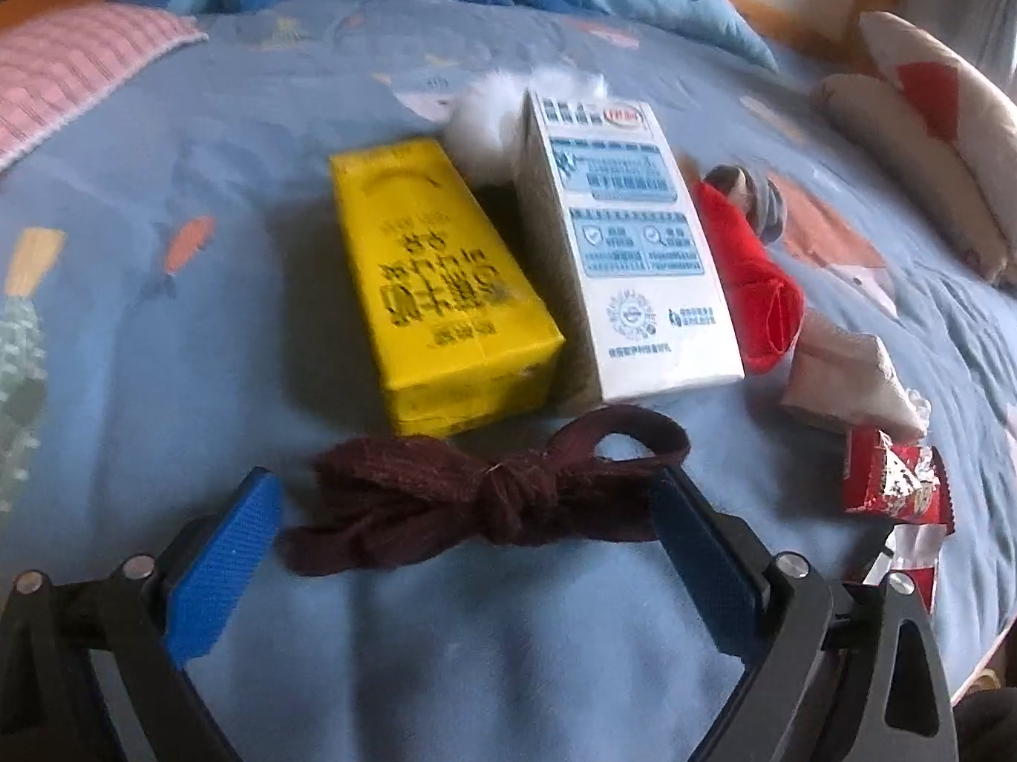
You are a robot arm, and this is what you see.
For the yellow carton at (439,286) to end up where the dark maroon knotted cloth at (494,498) is, the camera-frame move is 0.6 inches right, 2.1 inches down and 1.0 inches back.
The vertical direction in the picture that takes the white milk carton at (628,249) to the dark maroon knotted cloth at (494,498) is down.
Taking the yellow carton at (439,286) as reference, the white milk carton at (628,249) appears on the right side in the photo.
